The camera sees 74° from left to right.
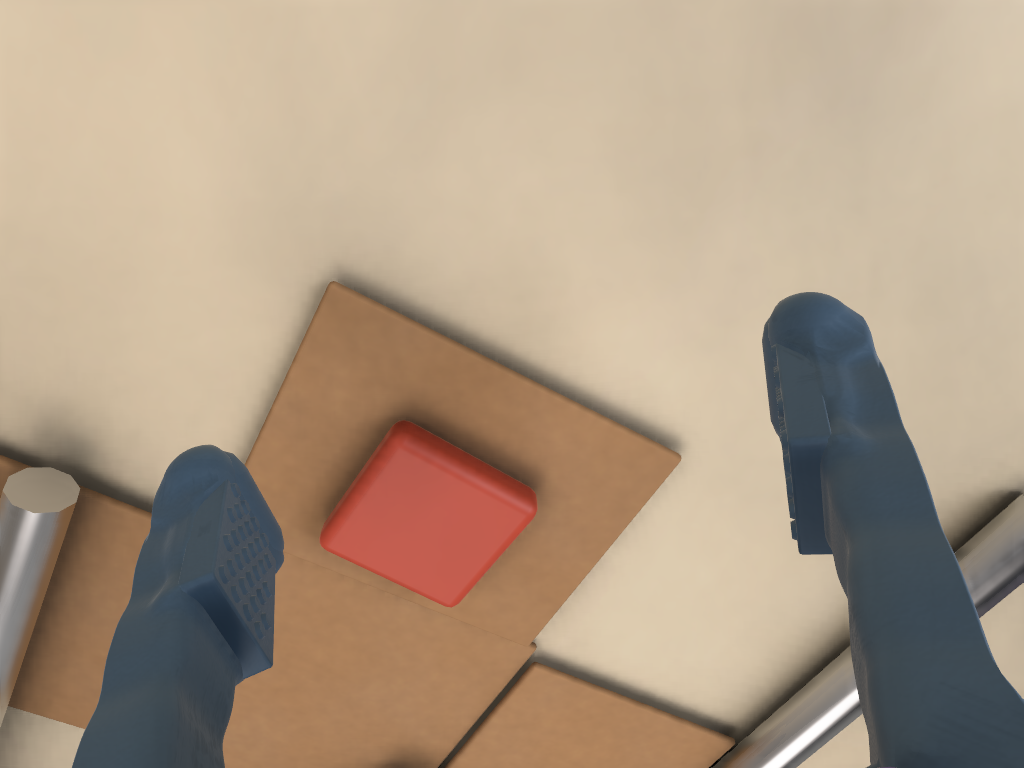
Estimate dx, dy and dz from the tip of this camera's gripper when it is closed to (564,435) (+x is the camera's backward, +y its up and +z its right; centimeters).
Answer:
(-5.7, -0.5, 1.6)

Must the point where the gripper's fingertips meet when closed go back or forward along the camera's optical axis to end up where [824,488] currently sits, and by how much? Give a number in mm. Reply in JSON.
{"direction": "back", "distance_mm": 43}

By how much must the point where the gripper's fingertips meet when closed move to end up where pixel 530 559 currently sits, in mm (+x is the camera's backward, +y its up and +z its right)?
(-79, -46, 7)

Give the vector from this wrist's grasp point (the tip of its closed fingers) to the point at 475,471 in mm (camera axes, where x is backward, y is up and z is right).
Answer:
(-52, -15, -9)

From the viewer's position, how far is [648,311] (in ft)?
0.596

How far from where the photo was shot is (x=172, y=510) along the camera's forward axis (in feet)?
0.398

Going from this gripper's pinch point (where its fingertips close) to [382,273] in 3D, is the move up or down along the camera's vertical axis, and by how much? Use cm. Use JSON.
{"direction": "up", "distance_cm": 3.8}

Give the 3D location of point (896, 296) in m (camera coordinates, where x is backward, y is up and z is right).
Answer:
(-0.180, 0.023, 0.102)

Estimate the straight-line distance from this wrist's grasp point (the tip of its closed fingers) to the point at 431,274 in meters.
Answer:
0.059

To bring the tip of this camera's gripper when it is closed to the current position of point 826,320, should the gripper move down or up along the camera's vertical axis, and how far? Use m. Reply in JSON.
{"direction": "up", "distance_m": 0.020}

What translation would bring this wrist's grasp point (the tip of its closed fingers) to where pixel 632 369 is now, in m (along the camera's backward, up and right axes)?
(-0.054, 0.014, 0.035)

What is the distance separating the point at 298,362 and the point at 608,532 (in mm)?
104

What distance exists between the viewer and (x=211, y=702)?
0.097 meters

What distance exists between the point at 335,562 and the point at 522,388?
8.5 centimetres

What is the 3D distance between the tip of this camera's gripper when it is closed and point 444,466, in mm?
52

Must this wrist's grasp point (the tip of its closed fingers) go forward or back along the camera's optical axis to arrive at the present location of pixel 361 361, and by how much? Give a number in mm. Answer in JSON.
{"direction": "forward", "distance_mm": 45}

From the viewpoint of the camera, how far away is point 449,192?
0.546 ft

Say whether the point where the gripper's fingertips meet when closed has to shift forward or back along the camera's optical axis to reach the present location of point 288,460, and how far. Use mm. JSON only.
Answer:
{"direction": "forward", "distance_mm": 60}

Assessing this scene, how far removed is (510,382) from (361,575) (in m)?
0.084

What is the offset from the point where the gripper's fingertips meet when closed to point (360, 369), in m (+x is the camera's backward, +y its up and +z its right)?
(-0.047, 0.013, -0.039)
